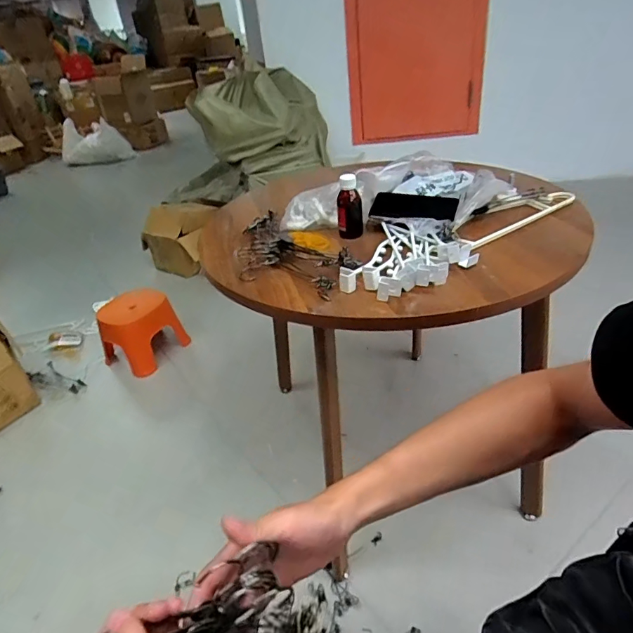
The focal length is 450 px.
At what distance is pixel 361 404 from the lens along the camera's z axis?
1647 mm

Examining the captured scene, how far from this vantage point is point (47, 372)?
1652mm

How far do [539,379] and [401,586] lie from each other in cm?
72.9

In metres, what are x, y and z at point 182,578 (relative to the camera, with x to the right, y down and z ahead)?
(-0.303, 0.593, 1.014)

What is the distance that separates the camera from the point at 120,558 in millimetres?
1096

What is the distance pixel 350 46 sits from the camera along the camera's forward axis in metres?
2.37

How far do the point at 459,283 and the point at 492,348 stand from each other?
36.72 inches

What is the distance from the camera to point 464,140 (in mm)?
2434

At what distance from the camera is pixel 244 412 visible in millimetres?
1473

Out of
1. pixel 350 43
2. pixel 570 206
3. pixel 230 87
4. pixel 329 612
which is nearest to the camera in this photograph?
pixel 570 206

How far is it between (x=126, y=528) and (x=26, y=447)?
55.5cm

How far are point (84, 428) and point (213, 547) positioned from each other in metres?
0.72

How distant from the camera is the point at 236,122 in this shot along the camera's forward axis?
177.5 centimetres

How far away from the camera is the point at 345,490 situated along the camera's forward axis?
0.41 metres

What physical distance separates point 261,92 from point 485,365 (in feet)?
4.57

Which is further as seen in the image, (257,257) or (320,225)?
(320,225)

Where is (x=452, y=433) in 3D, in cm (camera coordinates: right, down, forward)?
(12.9, 11.1, 42.6)

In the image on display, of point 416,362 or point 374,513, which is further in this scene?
point 416,362

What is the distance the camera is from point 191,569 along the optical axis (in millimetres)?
1060

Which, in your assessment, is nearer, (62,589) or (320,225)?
(320,225)

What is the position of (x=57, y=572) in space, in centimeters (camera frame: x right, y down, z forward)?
(-60.0, 59.5, 104.1)

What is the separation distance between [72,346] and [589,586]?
1.83m

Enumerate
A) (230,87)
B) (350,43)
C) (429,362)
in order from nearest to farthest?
(429,362) < (230,87) < (350,43)
